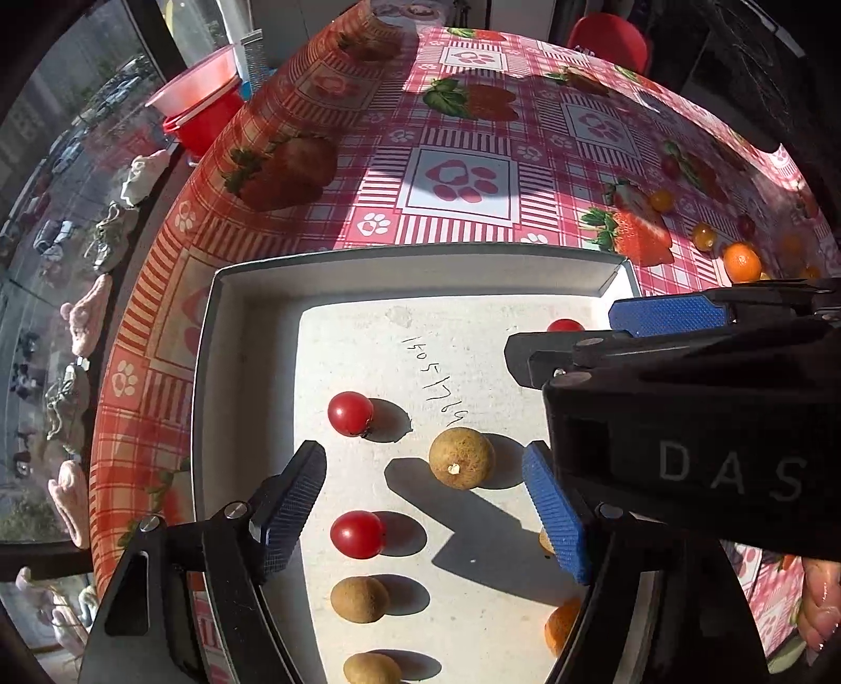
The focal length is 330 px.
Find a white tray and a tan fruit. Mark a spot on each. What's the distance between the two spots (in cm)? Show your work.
White tray: at (296, 331), depth: about 15.9 cm
Tan fruit: at (462, 459), depth: about 12.2 cm
Gap in the image plane: about 9.7 cm
Depth gap = 15.9 - 12.2 = 3.7 cm
Straight-line distance = sqrt(gap in the image plane^2 + depth gap^2) = sqrt(9.7^2 + 3.7^2) = 10.4 cm
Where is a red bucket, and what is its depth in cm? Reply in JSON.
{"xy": [200, 124], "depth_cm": 70.9}
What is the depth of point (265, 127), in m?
0.17
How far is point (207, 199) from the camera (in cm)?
14.7
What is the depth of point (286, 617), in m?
0.12
